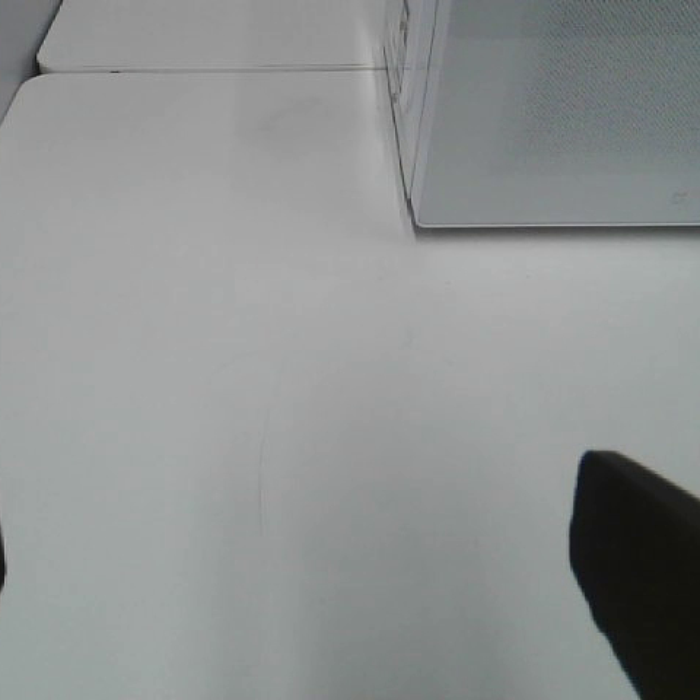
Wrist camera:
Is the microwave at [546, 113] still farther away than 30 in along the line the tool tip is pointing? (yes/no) No.
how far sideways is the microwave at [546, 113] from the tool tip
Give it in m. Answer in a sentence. Relative to the jaws, the side-to-side position of the microwave at [546, 113] is 0.172 m to the right.
